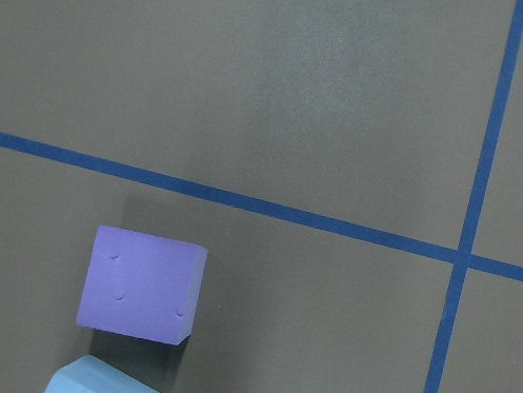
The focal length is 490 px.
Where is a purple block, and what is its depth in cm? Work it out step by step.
Position in the image: (143, 277)
Opposite edges: (131, 335), (152, 236)
Size in pixels = √((152 - 131)² + (335 - 236)²) = 101 px
True size ≈ 5.9 cm
Depth = focal length · true size / size in pixels = 490 · 5.9 / 101 = 28.6 cm
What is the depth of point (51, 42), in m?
0.356
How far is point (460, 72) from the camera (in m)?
0.360
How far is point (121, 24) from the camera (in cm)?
35.7
